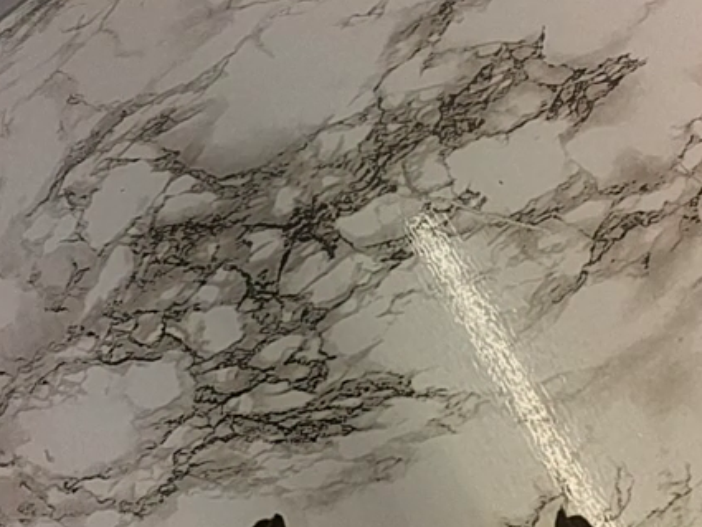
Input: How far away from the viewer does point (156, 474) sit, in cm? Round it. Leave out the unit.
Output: 24
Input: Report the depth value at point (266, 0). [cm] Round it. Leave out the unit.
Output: 32
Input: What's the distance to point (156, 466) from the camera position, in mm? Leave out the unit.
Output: 243
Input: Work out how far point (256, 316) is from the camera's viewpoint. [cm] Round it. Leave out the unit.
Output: 25
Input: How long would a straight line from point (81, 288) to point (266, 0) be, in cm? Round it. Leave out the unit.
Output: 20
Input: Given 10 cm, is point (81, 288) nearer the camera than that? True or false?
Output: false
